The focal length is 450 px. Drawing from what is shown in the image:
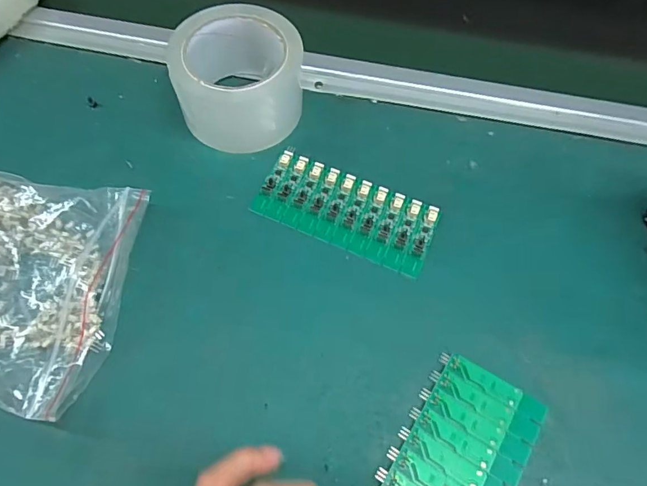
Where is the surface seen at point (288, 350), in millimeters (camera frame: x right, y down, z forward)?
(-24, 73, 304)

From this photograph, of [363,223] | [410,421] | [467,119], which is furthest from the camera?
[467,119]

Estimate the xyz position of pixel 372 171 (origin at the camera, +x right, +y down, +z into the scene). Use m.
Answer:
(0.040, -0.059, 0.372)

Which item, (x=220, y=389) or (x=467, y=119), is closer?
(x=220, y=389)

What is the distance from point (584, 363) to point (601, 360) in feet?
0.04

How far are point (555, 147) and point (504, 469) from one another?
10.62 inches

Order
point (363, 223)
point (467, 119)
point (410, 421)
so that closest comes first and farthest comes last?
point (410, 421) → point (363, 223) → point (467, 119)

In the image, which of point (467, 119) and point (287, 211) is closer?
point (287, 211)

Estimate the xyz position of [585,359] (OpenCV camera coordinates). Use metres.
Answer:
(0.180, 0.080, 0.317)

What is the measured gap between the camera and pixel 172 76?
0.34 meters

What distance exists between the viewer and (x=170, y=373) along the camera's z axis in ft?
0.94

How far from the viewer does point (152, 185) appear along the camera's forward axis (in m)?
0.36

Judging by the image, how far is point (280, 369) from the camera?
0.30 metres

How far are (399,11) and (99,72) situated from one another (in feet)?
1.15

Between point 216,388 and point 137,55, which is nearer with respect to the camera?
point 216,388

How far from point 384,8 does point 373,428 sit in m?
0.48

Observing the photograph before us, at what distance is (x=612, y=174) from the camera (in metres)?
0.38

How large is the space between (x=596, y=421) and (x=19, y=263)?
388 millimetres

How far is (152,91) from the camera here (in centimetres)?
40.3

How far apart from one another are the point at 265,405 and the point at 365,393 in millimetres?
66

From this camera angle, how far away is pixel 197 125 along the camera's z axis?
0.36 metres

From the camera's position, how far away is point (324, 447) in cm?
27.6

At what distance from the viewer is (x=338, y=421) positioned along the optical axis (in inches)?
11.20
